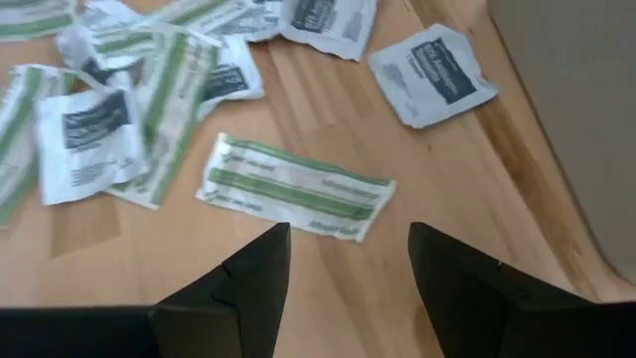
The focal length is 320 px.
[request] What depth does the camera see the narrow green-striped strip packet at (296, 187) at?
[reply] 15.0 centimetres
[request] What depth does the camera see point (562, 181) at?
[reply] 15.5 centimetres
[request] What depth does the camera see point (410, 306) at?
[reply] 13.6 centimetres
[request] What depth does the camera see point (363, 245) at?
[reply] 14.4 centimetres
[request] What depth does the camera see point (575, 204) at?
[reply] 15.1 centimetres
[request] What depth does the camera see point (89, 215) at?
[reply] 14.7 centimetres
